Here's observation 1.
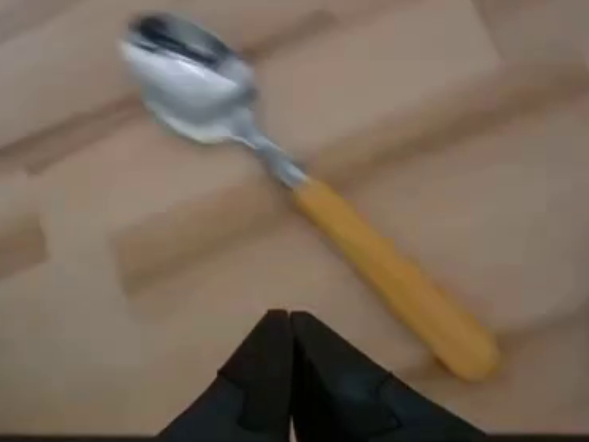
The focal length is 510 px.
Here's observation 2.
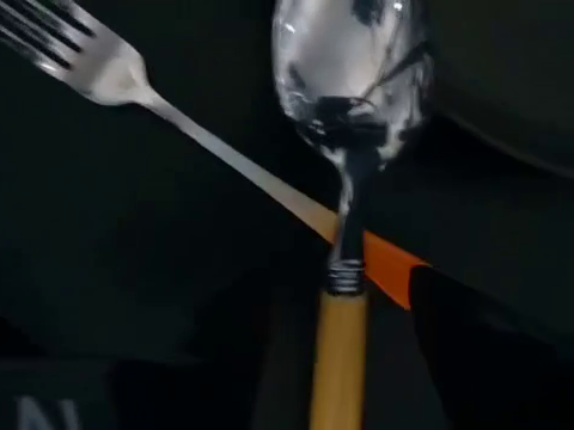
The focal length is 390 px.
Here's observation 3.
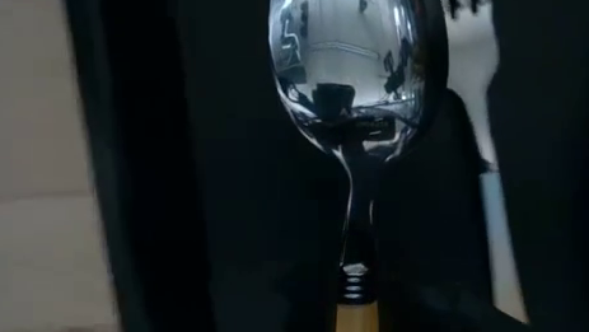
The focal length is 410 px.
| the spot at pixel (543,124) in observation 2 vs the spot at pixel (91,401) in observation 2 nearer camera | the spot at pixel (91,401) in observation 2 |
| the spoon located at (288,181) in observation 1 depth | 20.8 cm |
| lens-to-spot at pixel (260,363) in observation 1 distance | 7.7 cm |
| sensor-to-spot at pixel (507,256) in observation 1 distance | 19.6 cm |
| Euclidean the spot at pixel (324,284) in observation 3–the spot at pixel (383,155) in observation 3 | 3.6 cm |
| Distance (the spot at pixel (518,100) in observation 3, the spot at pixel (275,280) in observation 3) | 9.5 cm |
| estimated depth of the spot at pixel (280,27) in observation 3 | 9.3 cm |
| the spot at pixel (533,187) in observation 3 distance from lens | 12.3 cm |
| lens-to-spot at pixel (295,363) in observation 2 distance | 14.5 cm |
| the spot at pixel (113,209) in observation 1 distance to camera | 22.0 cm |
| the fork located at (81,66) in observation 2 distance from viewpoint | 12.9 cm |
